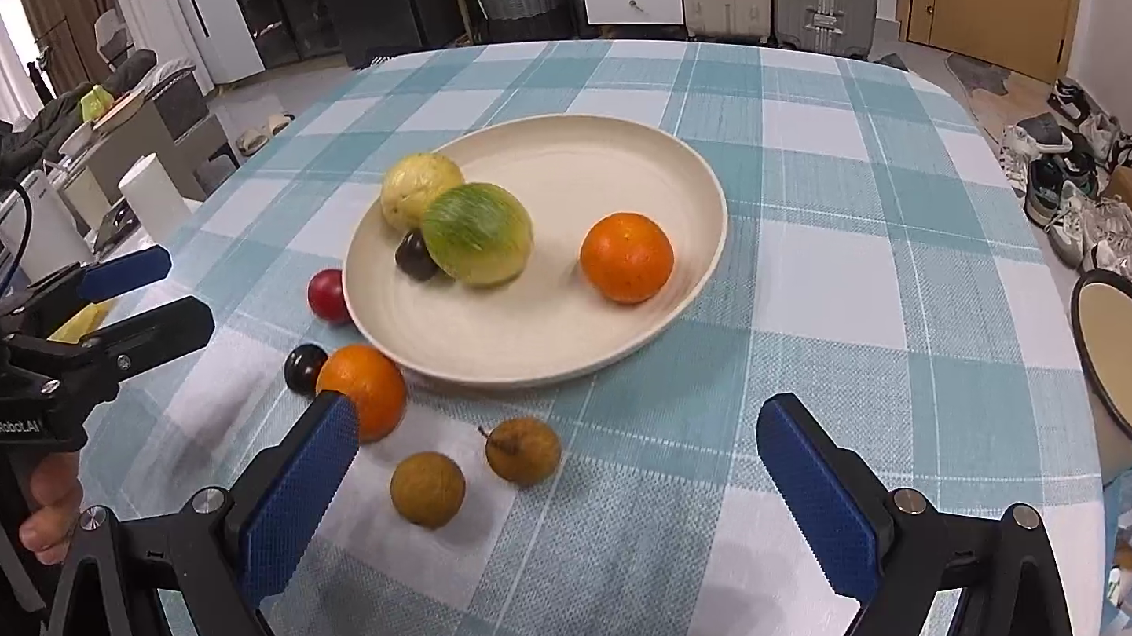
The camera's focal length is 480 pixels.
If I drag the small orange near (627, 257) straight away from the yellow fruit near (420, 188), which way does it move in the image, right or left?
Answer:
right
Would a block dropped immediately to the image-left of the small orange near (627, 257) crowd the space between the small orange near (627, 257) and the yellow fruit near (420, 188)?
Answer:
yes
